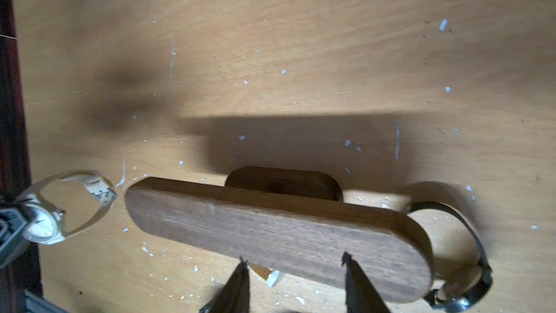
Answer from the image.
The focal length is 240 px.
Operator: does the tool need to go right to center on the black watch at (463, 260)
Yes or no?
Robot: yes
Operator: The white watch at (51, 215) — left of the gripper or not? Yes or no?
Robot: yes
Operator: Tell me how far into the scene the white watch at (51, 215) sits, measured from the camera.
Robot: approx. 0.202 m
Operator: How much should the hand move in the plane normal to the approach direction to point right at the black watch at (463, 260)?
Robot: right by 0.132 m, down by 0.073 m
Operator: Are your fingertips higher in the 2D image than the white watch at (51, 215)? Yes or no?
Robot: no
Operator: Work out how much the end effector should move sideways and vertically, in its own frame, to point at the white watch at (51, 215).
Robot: left by 0.203 m, down by 0.057 m
